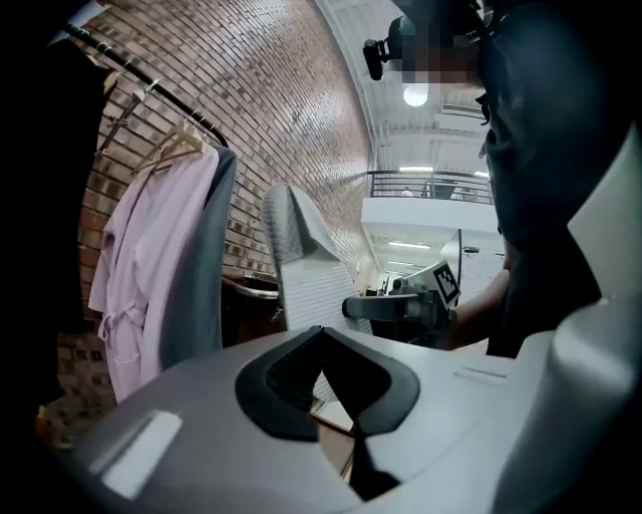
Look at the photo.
The camera sees the slipper @ [304, 273] at a depth of 178 millimetres.
The distance of the spot at pixel [408, 171] from the slipper @ [304, 273] is about 4311 millimetres.
From where the picture was taken, the spot at pixel [400, 196] is about 3015 millimetres away.
Going straight from the spot at pixel [306, 174] to the spot at pixel [400, 196] covers 2664 millimetres.
The distance between the lens and the spot at pixel [199, 267] is 211 millimetres.
